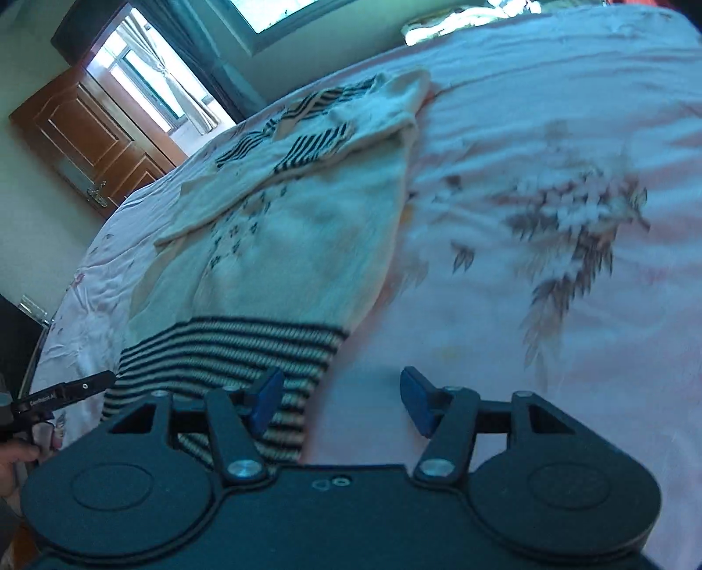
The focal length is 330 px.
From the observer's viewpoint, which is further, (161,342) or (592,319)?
(161,342)

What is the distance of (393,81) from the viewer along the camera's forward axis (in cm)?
33.9

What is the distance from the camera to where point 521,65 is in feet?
0.887

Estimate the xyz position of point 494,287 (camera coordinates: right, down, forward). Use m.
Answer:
(0.083, -0.007, 0.166)

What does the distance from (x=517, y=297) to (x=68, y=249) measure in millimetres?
2418

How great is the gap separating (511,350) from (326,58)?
2071mm

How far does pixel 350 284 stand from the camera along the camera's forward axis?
20.7 centimetres

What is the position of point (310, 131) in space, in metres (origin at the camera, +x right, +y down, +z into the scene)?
(-0.044, -0.219, 0.384)

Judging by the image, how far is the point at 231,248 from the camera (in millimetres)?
315

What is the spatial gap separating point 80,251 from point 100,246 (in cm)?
146.5

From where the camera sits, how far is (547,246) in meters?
0.159

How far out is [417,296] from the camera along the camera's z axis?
0.189 m

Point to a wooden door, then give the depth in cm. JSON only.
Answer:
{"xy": [88, 140], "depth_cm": 159.9}

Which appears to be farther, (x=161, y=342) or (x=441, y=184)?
(x=161, y=342)

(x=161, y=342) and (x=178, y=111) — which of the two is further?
(x=178, y=111)

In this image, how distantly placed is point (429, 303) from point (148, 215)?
2.367ft

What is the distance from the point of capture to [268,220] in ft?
0.996

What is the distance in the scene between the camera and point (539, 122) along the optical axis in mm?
209
